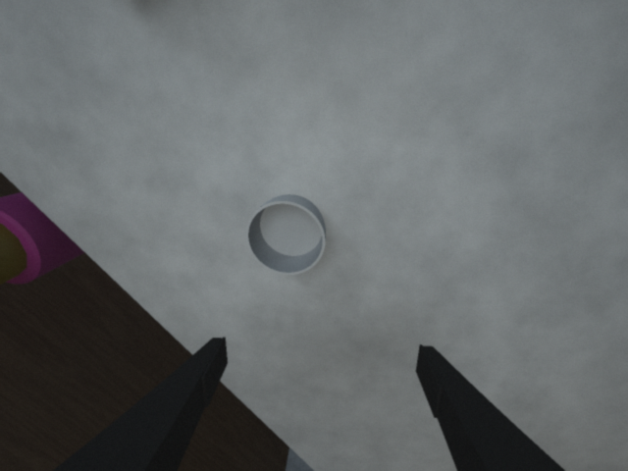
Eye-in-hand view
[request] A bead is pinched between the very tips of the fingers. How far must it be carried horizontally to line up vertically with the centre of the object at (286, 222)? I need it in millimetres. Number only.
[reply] 46
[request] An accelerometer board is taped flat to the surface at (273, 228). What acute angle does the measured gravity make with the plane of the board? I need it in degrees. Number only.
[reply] 90
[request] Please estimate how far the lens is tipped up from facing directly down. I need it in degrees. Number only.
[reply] 24
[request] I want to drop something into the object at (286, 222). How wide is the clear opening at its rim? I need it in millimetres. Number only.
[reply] 62
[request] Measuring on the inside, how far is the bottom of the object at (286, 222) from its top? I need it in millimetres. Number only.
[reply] 27
